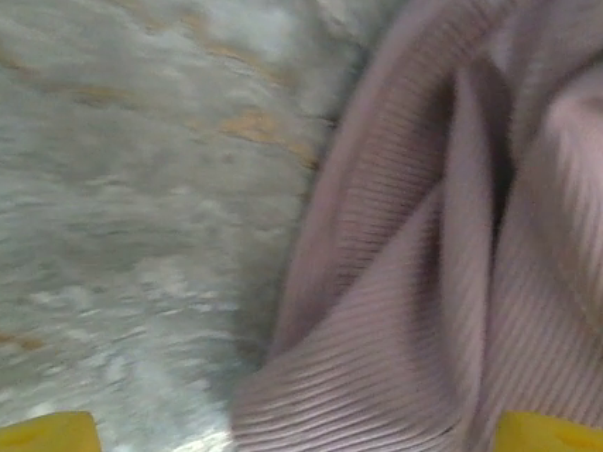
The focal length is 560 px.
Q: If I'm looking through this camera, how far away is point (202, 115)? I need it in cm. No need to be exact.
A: 11
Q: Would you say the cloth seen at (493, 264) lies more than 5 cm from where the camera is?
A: Yes.
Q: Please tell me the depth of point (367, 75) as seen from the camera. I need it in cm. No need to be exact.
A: 12
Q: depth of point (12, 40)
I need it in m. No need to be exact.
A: 0.09
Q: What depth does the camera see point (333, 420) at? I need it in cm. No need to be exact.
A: 10
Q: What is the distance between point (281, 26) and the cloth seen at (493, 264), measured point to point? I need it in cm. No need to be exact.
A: 6
